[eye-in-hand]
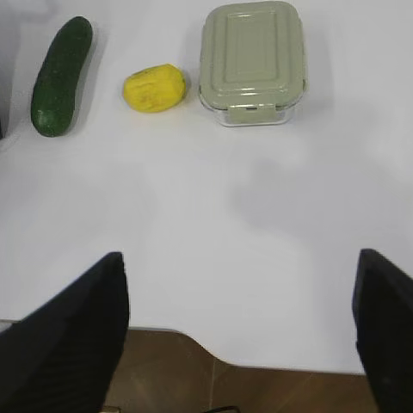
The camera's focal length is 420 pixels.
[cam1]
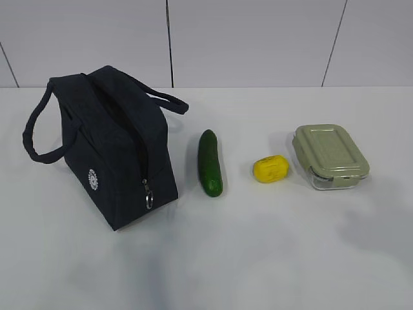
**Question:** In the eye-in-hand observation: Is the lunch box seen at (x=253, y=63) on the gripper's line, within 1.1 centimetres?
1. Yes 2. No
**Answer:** 2

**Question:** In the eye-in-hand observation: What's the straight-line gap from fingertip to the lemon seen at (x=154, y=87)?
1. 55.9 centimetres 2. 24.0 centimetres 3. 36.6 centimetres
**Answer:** 3

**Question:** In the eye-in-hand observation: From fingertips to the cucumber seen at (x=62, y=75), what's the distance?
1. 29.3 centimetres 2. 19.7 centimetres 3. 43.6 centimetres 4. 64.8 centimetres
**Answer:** 3

